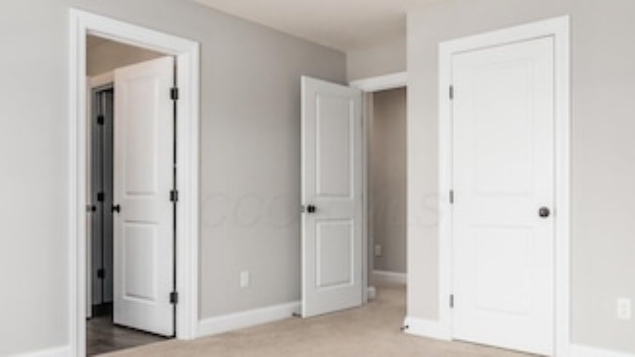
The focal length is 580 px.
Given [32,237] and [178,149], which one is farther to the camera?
[178,149]

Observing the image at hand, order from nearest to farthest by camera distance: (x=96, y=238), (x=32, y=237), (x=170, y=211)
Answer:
(x=32, y=237)
(x=170, y=211)
(x=96, y=238)

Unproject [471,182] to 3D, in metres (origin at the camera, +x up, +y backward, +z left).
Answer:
(-0.03, -3.98, -1.07)

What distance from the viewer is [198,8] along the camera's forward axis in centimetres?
426

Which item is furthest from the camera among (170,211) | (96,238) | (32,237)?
(96,238)

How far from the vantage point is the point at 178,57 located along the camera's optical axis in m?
4.20

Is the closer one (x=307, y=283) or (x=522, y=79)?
(x=522, y=79)

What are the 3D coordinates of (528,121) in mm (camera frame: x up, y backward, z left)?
(360, -3740, -1366)

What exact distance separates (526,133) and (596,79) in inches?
20.5

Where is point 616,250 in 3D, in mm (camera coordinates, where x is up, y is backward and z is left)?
(-427, -3340, -1750)

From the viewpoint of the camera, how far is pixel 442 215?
4127 millimetres

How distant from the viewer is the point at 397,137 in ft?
23.0

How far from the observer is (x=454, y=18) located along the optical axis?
4116 mm

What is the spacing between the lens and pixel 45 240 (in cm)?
332

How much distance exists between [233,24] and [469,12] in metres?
1.77

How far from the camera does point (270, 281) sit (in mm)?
4716

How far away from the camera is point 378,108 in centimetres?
723

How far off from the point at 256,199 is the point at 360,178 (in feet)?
3.73

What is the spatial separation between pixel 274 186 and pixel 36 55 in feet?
6.81

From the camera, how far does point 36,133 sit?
10.8ft

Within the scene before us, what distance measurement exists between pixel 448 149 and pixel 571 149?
33.1 inches

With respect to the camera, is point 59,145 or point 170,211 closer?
point 59,145

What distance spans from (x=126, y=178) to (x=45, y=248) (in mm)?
1279
